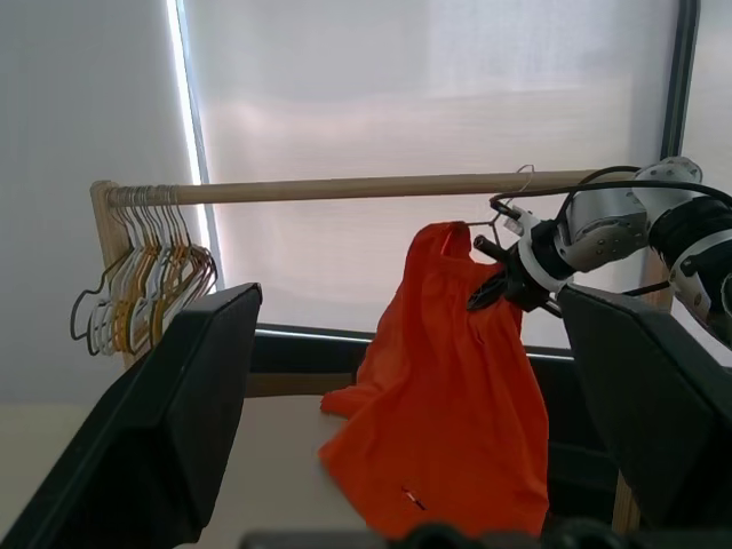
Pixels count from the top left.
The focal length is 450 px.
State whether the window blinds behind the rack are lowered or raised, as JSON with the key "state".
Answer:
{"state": "lowered"}
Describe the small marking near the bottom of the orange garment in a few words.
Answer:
a small dark and white mark
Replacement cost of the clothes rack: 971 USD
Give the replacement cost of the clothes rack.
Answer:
971 USD
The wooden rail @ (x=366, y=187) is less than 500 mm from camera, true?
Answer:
no
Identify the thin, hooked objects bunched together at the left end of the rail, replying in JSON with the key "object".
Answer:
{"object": "clothes hangers"}
